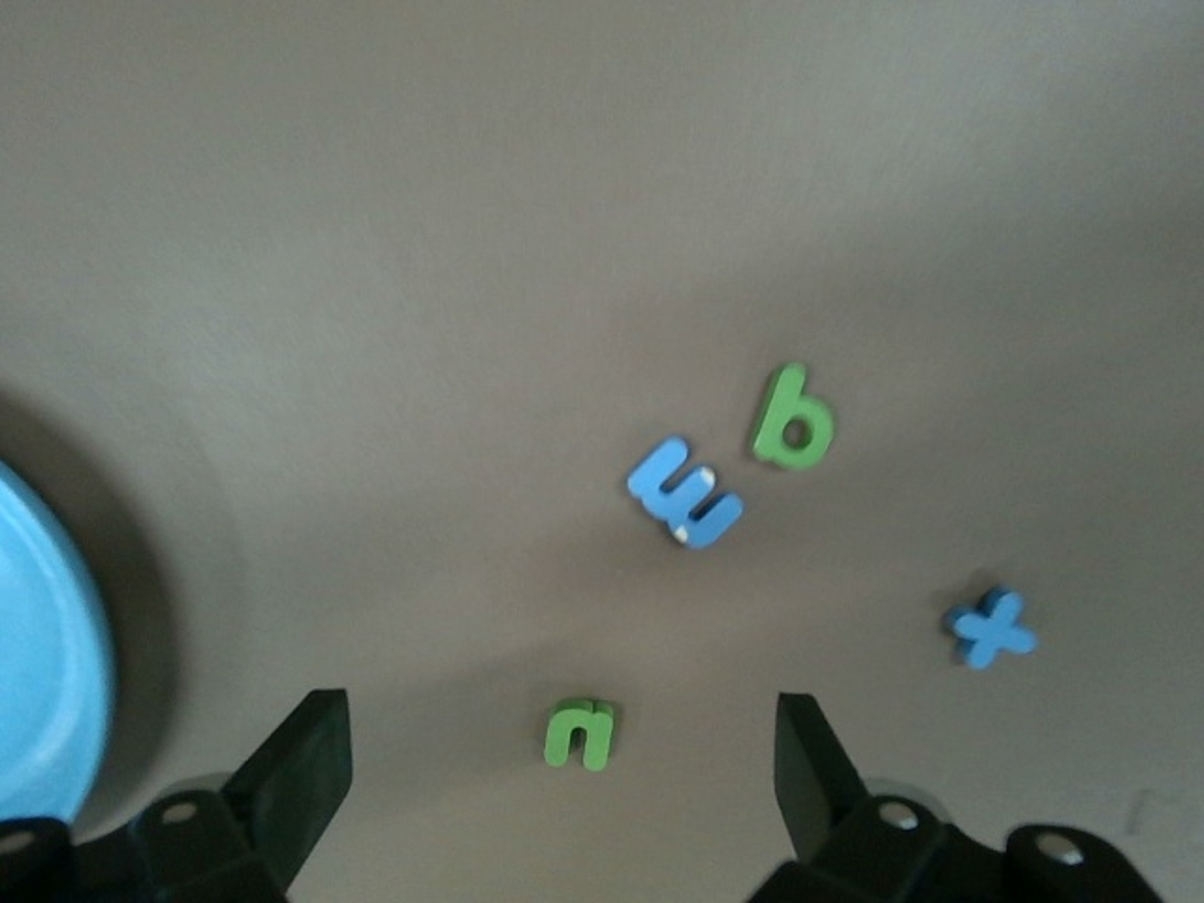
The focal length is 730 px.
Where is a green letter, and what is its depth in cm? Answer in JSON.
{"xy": [787, 405], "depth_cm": 24.1}
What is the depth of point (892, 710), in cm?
27.1
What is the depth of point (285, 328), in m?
0.243
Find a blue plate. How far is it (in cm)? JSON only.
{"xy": [57, 649], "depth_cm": 25.5}
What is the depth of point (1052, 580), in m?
0.262
